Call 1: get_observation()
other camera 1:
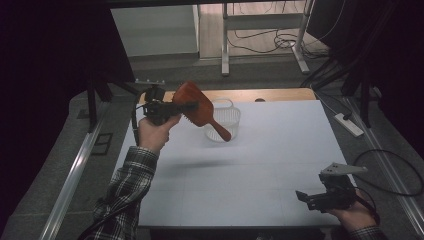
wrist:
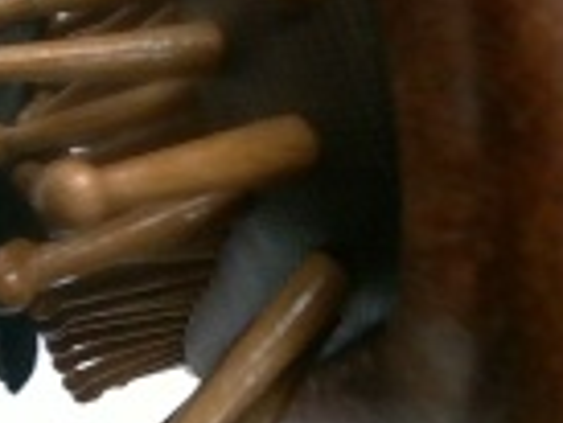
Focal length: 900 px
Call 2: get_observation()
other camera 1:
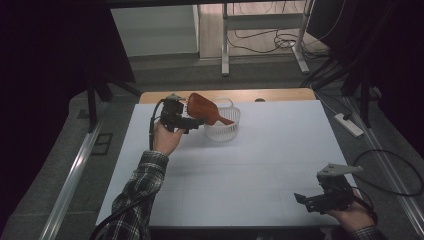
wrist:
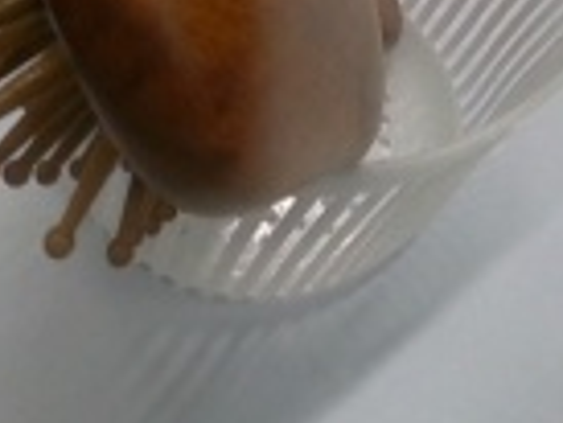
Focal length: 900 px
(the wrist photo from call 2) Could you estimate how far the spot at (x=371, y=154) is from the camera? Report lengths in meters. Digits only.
0.264

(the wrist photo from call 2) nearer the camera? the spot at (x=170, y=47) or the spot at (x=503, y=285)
spot at (x=170, y=47)

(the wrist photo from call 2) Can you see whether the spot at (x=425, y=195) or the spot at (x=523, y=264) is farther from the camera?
spot at (x=523, y=264)

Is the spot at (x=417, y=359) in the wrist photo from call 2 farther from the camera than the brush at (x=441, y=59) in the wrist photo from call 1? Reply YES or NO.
YES

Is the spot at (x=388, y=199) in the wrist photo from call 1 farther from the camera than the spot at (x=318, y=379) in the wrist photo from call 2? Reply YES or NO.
NO

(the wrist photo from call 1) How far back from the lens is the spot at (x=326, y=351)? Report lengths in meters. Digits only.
0.082

